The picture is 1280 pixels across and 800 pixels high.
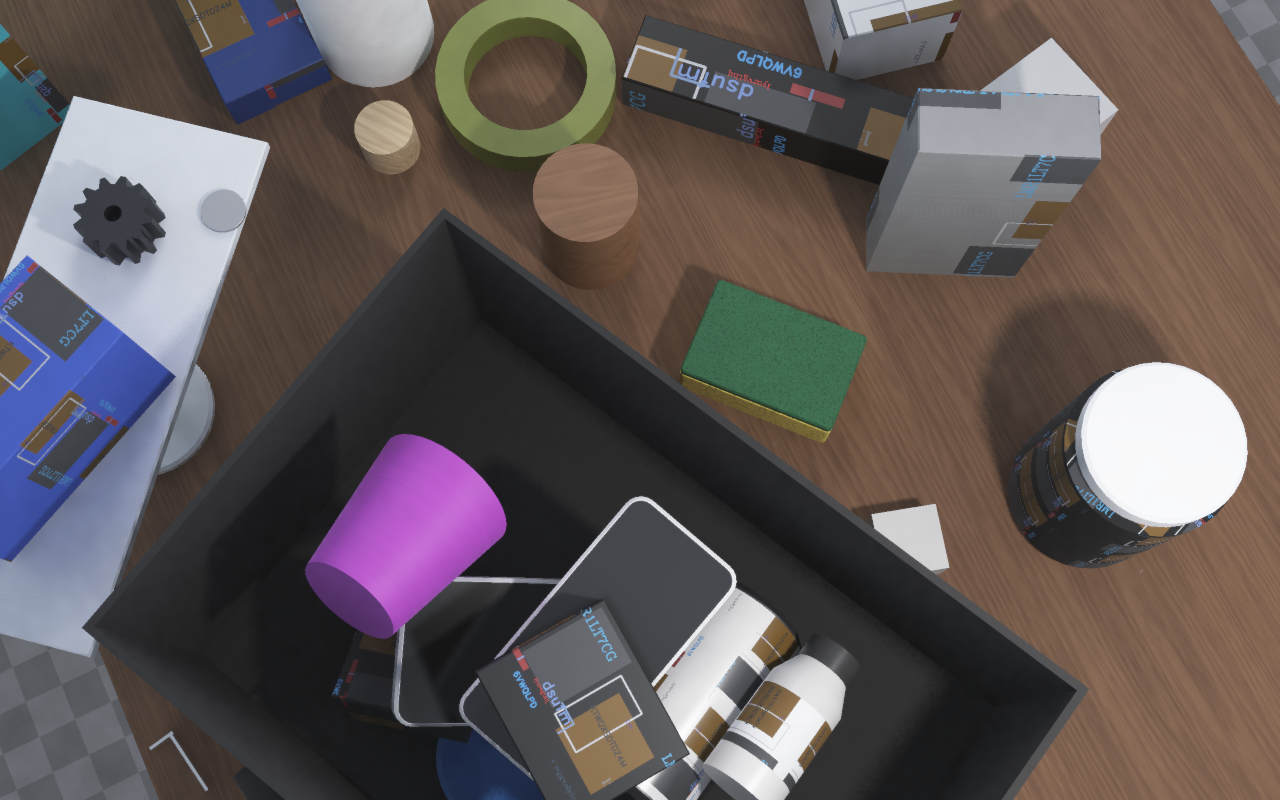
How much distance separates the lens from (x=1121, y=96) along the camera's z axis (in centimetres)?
91.9

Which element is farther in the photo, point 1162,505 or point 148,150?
point 148,150

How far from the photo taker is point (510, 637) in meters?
0.759

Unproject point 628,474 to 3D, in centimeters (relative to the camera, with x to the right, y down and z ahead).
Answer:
(-0.7, 4.4, 85.8)

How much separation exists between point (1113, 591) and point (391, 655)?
411 millimetres

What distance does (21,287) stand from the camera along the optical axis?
69.1 centimetres

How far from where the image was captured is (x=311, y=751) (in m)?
0.803

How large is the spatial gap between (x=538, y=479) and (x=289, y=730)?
0.648 feet

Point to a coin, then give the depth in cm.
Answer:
[223,211], 78.3 cm

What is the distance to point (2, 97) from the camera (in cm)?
85.8

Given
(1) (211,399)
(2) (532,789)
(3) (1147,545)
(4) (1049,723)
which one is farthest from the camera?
(1) (211,399)

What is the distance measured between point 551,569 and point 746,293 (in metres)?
0.196

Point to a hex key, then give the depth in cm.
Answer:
(183, 754), 82.0 cm

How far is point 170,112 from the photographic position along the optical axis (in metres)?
0.919

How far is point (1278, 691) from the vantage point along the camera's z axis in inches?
32.62

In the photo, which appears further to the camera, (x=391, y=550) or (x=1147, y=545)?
(x=1147, y=545)

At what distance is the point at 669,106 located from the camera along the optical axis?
0.899m

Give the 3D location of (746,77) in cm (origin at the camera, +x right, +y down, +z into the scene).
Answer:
(6.4, -19.4, 88.2)

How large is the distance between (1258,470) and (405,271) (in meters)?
0.509
